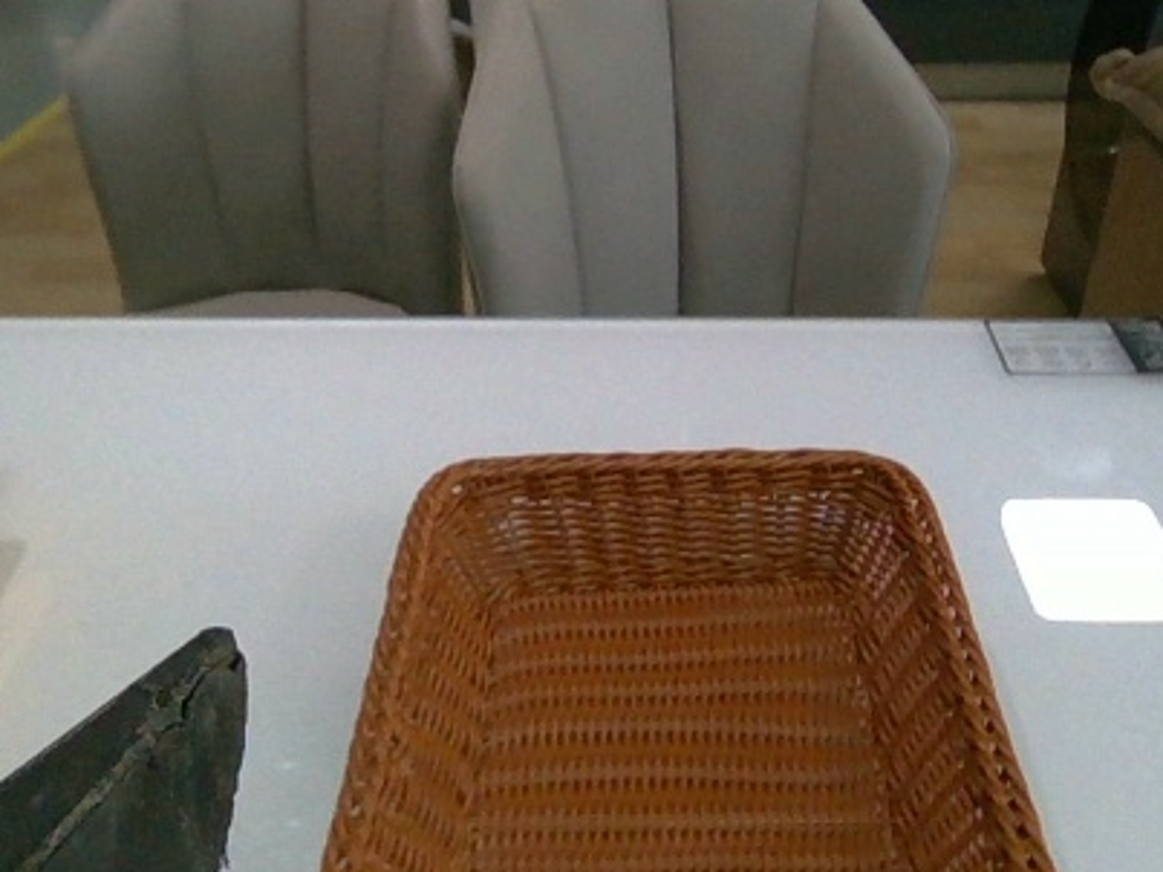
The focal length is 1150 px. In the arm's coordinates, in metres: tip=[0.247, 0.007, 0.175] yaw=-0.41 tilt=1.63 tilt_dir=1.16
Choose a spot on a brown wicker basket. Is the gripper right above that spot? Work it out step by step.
Brown wicker basket: at (685, 775)
Going straight down, the gripper lands: below the picture
Error right in the picture ~ 0.006 m
Error up in the picture ~ 0.281 m
Picture right, in the arm's axes = (cos(yaw), sin(yaw)) = (cos(-0.41), sin(-0.41)) = (0.917, -0.399)
Picture up, in the arm's axes = (-sin(yaw), cos(yaw)) = (0.399, 0.917)
Move = error right * picture right + error up * picture up = 0.006 * (0.917, -0.399) + 0.281 * (0.399, 0.917) = (0.118, 0.255) m
New position = tip + move = (0.247, 0.007) + (0.118, 0.255) = (0.365, 0.262) m
Length of the move = sqrt(0.118**2 + 0.255**2) = 0.281 m
Lined up (within 0.02 m)? 0.281 >= 0.02, so no
